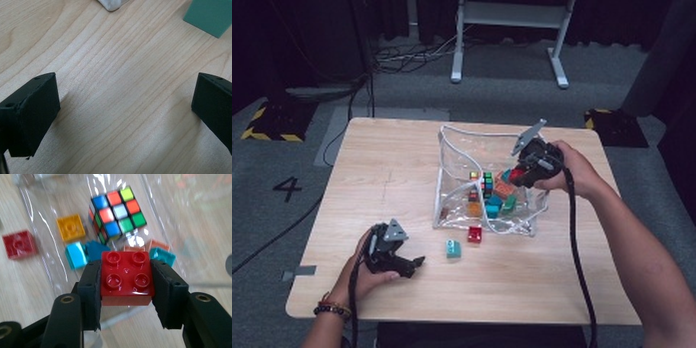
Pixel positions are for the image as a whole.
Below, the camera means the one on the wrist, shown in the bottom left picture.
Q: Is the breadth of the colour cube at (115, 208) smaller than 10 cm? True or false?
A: True
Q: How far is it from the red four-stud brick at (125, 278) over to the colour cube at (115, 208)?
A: 12.5 cm
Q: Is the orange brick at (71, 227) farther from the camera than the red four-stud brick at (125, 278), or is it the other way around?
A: The orange brick
